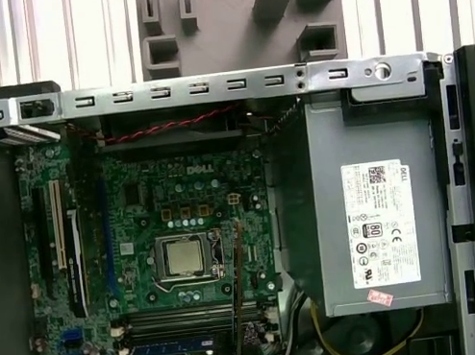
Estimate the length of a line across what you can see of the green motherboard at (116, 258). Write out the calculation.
Actual size ≈ 24.2 cm
Endpoints: (29, 267), (271, 244)
Apparent size = √((271 − 29)² + (267 − 244)²) = 243 px
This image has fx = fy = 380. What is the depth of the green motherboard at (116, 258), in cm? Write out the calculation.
Distance from the camera = focal length × actual size / apparent size = 380 × 24.2 / 243 = 37.8 cm
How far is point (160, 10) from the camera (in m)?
0.373
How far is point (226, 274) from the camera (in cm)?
37.9
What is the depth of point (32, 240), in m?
0.375
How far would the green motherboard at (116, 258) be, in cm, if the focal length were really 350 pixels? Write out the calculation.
Distance from the camera = focal length × actual size / apparent size = 350 × 24.2 / 243 = 34.9 cm
